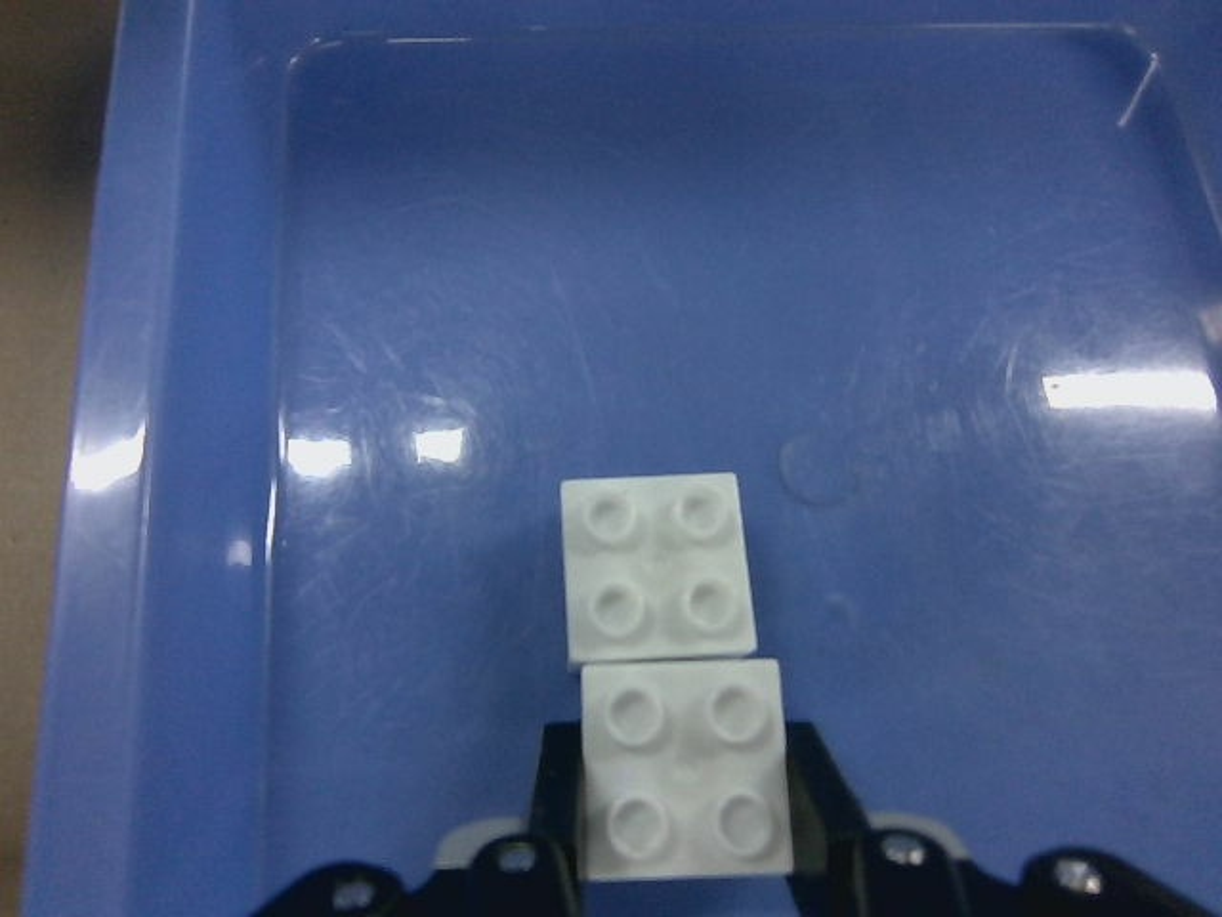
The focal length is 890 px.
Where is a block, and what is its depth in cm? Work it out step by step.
Location: (680, 736)
Opposite edges: (681, 661), (688, 875)
Size in pixels = √((688 − 681)² + (875 − 661)²) = 214 px
True size ≈ 3.2 cm
Depth = focal length × true size / size in pixels = 890 × 3.2 / 214 = 13.3 cm
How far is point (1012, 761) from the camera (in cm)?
16.9
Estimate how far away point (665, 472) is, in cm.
18.3
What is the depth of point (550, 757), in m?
0.143
